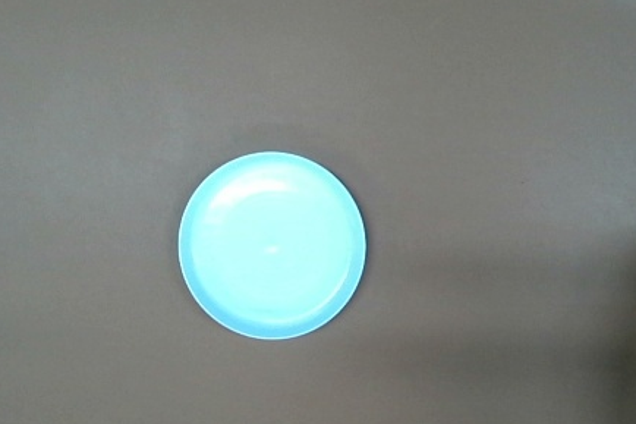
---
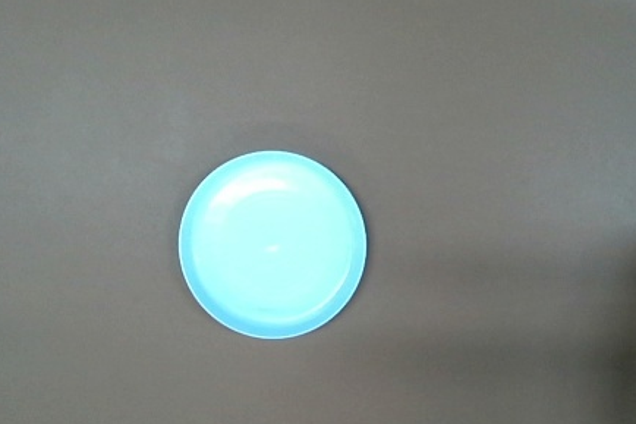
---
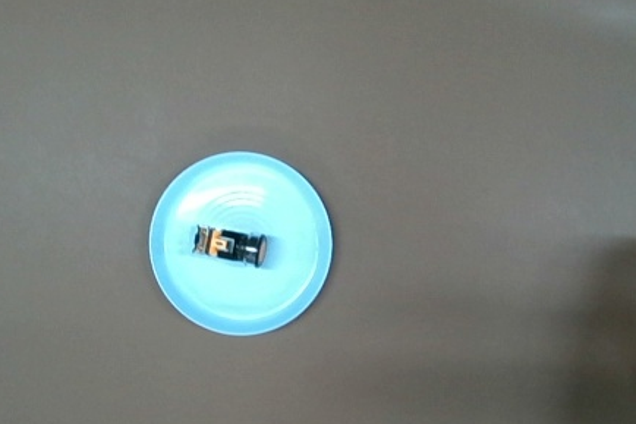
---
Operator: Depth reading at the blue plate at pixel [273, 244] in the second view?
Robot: Roughly 576 millimetres.
